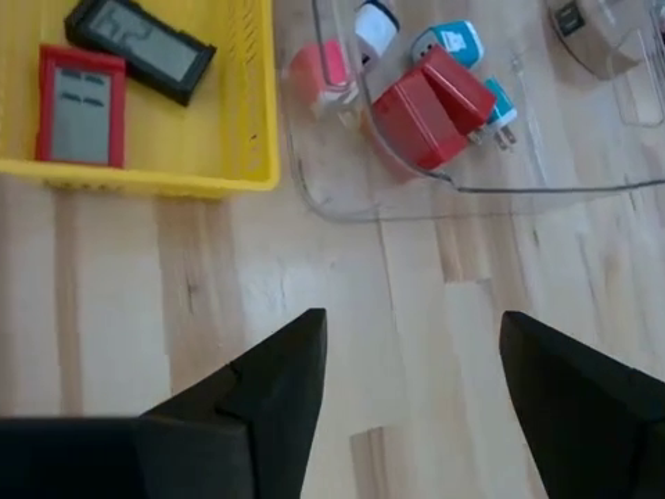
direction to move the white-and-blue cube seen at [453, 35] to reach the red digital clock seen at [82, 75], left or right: left
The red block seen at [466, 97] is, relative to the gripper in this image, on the right.
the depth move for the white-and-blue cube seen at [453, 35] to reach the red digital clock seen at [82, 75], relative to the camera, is closer
